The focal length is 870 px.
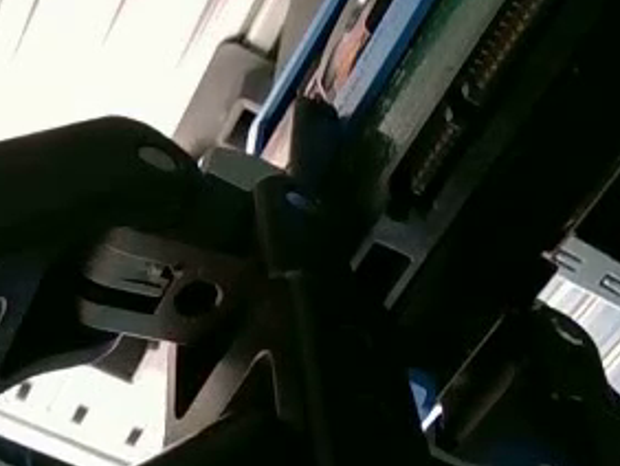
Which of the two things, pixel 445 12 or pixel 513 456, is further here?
pixel 445 12

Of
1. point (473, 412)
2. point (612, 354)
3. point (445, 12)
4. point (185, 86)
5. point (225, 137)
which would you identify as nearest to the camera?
point (473, 412)

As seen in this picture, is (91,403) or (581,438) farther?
(91,403)

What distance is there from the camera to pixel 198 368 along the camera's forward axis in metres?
0.113

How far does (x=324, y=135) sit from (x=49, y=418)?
1.594 ft

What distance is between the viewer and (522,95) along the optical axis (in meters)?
0.118

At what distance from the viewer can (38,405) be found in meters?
0.583

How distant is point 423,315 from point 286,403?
0.154 feet

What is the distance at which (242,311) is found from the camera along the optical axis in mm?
116

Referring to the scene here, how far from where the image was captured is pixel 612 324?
53.7cm

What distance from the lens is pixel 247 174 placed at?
0.130 meters

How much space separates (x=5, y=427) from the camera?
1.938ft

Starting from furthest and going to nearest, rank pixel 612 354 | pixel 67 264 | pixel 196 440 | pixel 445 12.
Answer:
pixel 612 354 → pixel 445 12 → pixel 67 264 → pixel 196 440

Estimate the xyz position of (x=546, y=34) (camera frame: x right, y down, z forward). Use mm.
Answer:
(32, -26, 116)

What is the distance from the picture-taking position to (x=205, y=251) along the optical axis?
0.110 m

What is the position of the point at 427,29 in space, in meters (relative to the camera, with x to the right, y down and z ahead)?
(0.020, -0.035, 0.149)

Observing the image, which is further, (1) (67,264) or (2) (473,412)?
(2) (473,412)

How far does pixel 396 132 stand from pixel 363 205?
0.013m

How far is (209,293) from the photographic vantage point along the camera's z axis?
11.5 cm

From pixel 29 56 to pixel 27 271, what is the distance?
0.403 meters

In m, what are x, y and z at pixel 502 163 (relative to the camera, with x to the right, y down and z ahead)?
(0.027, -0.010, 0.120)

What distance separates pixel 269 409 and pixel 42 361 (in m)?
0.032

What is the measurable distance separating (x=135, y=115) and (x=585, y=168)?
389 millimetres
